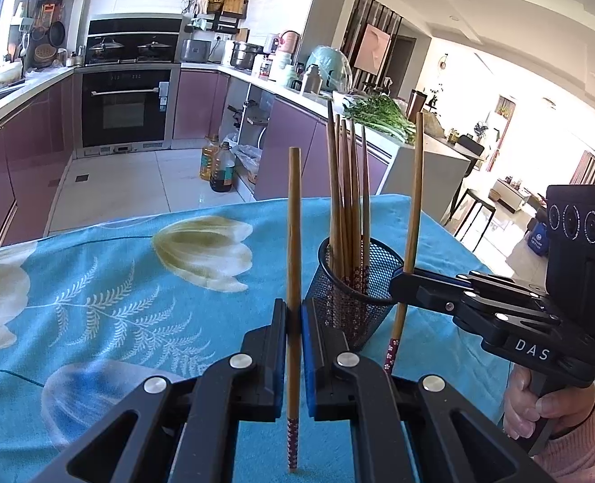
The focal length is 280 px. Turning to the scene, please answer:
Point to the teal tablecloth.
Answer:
(85, 305)

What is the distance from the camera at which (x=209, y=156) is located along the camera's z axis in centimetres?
180.9

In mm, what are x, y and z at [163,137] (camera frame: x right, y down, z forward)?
(-1163, -900, 2090)

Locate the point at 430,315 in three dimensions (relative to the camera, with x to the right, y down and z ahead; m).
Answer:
(0.182, 0.101, 0.339)

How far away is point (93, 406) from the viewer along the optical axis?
0.484ft

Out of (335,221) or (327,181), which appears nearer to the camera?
(335,221)

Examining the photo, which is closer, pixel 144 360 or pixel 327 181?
pixel 144 360

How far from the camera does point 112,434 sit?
0.045m

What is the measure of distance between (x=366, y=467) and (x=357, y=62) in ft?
13.359

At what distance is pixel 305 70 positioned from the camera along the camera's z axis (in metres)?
1.393

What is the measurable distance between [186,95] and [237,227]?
7.062 ft

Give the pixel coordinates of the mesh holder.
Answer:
(353, 290)

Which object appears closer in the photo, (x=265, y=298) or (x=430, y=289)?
(x=430, y=289)

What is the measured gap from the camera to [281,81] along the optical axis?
140.0cm

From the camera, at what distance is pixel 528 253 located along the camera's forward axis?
2938 mm

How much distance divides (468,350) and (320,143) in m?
0.966

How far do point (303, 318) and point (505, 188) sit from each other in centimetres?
525.1

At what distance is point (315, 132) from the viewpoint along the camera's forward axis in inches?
43.28

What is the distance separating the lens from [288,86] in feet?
4.375
